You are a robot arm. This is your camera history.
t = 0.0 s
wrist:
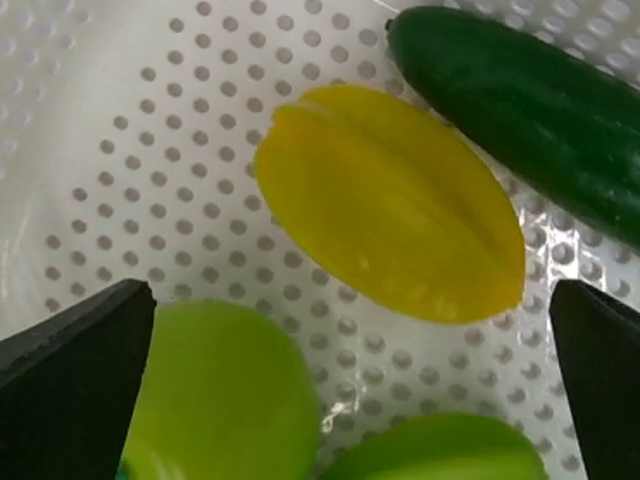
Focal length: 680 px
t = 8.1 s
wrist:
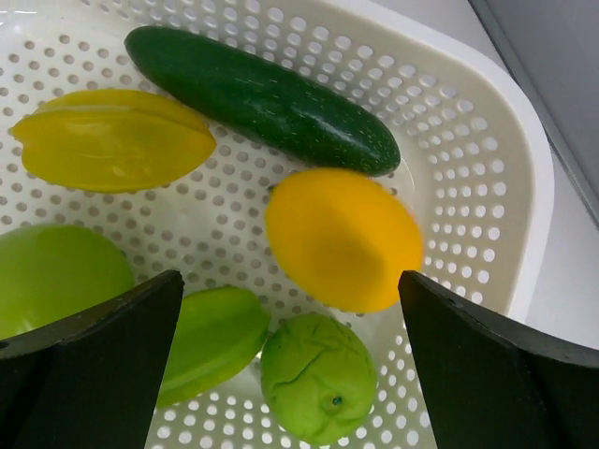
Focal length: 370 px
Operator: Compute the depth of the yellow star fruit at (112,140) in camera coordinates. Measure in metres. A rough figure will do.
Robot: Around 0.18 meters.
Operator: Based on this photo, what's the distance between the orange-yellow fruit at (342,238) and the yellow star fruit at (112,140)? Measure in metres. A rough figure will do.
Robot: Around 0.12 meters.
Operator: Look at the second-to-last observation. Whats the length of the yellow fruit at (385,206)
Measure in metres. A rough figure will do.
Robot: Around 0.09 meters.
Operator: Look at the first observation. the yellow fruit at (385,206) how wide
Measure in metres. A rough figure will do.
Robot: Around 0.06 meters.
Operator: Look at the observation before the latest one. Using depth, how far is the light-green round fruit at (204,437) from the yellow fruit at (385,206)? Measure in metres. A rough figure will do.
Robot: Around 0.08 meters.
